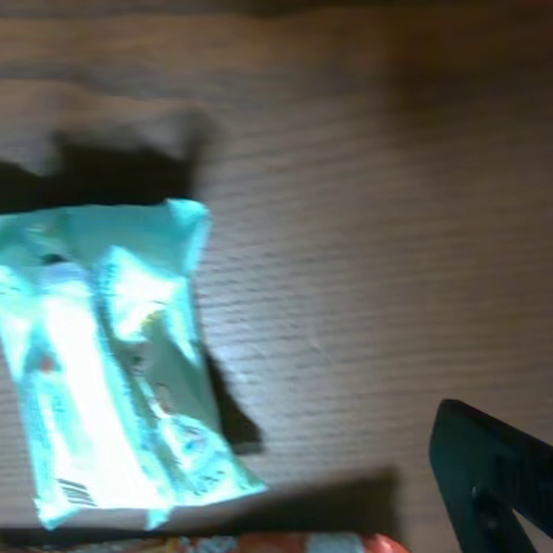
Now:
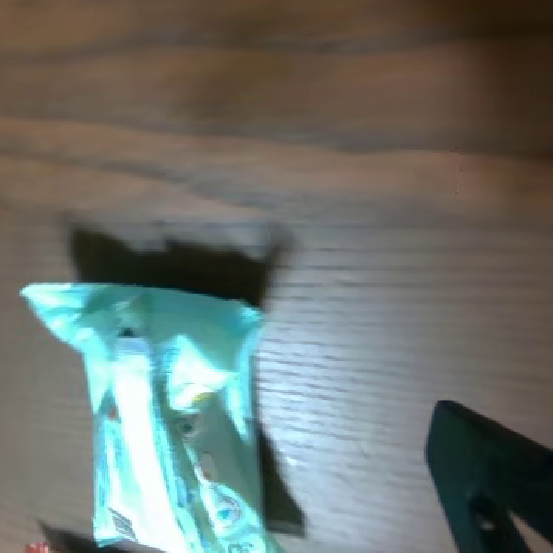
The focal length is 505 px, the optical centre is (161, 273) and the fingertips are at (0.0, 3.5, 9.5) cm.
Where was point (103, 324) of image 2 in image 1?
[16, 259]
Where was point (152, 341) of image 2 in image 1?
[85, 262]
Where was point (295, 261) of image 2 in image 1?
[219, 152]
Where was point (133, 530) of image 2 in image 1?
[91, 495]
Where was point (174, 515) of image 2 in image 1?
[138, 461]
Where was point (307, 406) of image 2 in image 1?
[252, 314]
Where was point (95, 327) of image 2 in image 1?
[7, 264]
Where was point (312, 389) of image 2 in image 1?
[254, 294]
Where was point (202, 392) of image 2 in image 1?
[149, 313]
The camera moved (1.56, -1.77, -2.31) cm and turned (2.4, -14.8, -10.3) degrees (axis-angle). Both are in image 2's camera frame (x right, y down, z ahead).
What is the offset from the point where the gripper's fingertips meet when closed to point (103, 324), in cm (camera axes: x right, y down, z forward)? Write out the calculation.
Match in image 1: (16, 259)
Lens distortion: small
Corrected for the turn = (16, 259) rotated by (-2.4, 14.8, 10.3) degrees = (152, 267)
Disparity in y = 267 - 324 = -57 px
Pixels from centre = 267 - 273 = -6 px
Depth = (focal length * move down - pixels from centre * move ahead) / disparity = (505 * (-1.77) - (-6) * (-2.31)) / (-57) = (-893.85 - 13.86) / (-57) = -907.71 / (-57) = 15.9 cm
Right of the camera = (x - centre x) * depth / focal length = (103 - 161) * 15.9 / 505 = -1.8 cm
Down from the camera = (y - centre y) * depth / focal length = (324 - 273) * 15.9 / 505 = 1.6 cm
From the fingertips = (right, down, depth) - fingertips = (-1.8, 1.6, 15.9) - (0.0, 3.5, 9.5) = (-1.8, -1.9, 6.4) cm
Between the fingers? no
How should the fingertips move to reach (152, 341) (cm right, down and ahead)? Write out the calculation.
Match in image 1: (85, 262)
Lens distortion: small
Corrected for the turn = (85, 262) rotated by (-2.4, 14.8, 10.3) degrees = (217, 282)
Disparity in x = 217 - 152 = 65 px
Pixels from centre = 217 - 161 = 56 px
Depth = (focal length * move right - pixels from centre * move ahead) / disparity = (505 * 1.56 - 56 * (-2.31)) / 65 = (787.8 - (-129.36)) / 65 = 917.16 / 65 = 14.1 cm
Right of the camera = (x - centre x) * depth / focal length = (152 - 161) * 14.1 / 505 = -0.3 cm
Down from the camera = (y - centre y) * depth / focal length = (341 - 273) * 14.1 / 505 = 1.9 cm
From the fingertips = (right, down, depth) - fingertips = (-0.3, 1.9, 14.1) - (0.0, 3.5, 9.5) = (-0.3, -1.6, 4.6) cm
Between the fingers? no
